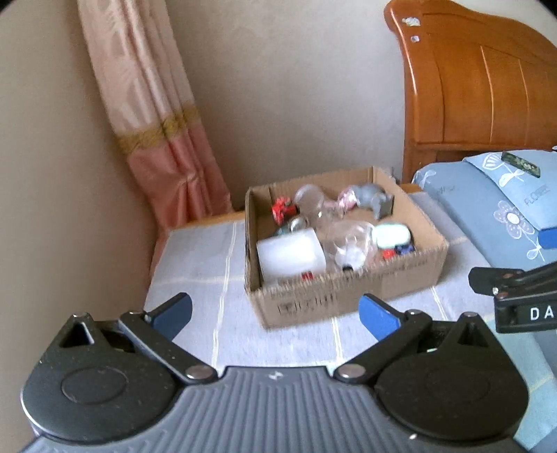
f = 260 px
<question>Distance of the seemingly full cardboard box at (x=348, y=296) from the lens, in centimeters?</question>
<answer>29.1 centimeters</answer>
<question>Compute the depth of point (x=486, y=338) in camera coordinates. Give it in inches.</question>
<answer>2.4 inches</answer>
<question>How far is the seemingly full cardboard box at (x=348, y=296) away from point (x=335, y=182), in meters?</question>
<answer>0.252 meters</answer>
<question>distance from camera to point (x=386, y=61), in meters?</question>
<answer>0.726 meters</answer>
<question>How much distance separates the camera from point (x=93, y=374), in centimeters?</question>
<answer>4.8 centimeters</answer>
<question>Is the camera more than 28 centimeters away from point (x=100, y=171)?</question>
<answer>yes</answer>
